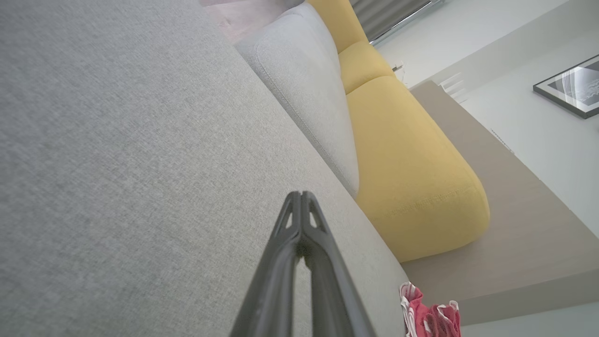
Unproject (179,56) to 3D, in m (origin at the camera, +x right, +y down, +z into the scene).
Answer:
(-0.118, -0.120, 0.221)

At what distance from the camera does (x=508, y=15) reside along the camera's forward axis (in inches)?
63.67

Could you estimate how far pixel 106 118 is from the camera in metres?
0.140

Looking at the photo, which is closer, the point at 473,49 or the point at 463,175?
the point at 463,175

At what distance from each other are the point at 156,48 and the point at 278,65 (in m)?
0.400

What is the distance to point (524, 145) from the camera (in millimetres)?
1216

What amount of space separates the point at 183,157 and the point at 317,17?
2.451 metres

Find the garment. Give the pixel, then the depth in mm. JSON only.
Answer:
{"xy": [428, 318], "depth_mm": 441}

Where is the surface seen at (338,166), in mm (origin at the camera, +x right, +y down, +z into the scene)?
(113, -36, 674)

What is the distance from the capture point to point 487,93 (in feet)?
5.341

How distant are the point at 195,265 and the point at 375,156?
0.879 m

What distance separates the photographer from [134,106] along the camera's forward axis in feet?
0.519

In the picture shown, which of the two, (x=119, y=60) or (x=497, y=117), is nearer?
(x=119, y=60)

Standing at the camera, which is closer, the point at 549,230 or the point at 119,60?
the point at 119,60

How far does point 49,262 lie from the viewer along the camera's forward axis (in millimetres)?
97

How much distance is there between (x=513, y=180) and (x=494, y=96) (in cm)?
108.5

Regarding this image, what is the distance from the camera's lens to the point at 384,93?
1274mm

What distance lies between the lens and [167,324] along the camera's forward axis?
126 mm
